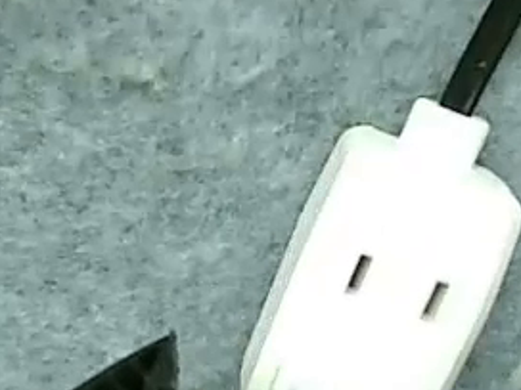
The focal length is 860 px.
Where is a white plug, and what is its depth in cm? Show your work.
Pixel: (407, 232)
Edges: (272, 288), (465, 355)
Apparent span = √((465 - 272)² + (355 - 288)²) = 204 px
Physical span ≈ 3.1 cm
Depth = focal length · physical span / apparent span = 860 · 3.1 / 204 = 13.1 cm
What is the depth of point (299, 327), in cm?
13.3
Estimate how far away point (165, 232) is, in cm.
14.6
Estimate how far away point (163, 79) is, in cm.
13.4
